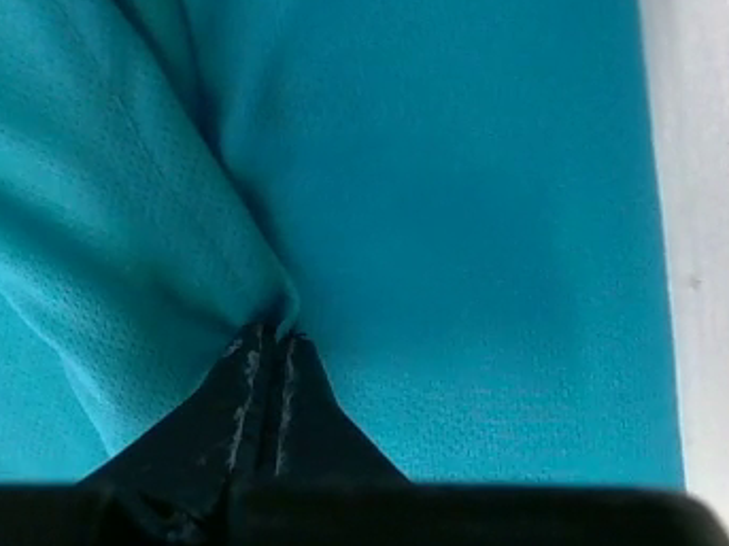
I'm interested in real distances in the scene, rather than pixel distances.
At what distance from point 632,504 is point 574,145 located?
111 millimetres

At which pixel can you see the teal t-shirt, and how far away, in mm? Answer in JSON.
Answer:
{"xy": [438, 62], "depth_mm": 134}

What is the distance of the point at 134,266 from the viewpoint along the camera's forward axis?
14.2cm

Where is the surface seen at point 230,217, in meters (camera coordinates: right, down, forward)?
(-0.023, -0.009, 0.141)

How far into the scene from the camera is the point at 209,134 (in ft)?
0.459

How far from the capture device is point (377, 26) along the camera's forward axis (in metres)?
0.131

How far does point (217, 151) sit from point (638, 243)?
7.4cm

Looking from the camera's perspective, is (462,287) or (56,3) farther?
(462,287)

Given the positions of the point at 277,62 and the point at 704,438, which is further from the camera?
the point at 704,438

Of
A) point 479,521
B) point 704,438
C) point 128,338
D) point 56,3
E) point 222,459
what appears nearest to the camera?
point 479,521

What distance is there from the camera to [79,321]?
0.142m

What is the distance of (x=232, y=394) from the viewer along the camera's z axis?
10.9 cm

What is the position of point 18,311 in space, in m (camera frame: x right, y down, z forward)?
(-0.062, 0.007, 0.147)

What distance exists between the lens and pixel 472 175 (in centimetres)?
14.1

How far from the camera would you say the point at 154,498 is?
2.97 inches

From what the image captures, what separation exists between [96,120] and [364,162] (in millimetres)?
44

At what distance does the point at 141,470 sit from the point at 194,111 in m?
0.072

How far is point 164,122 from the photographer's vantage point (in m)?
0.133
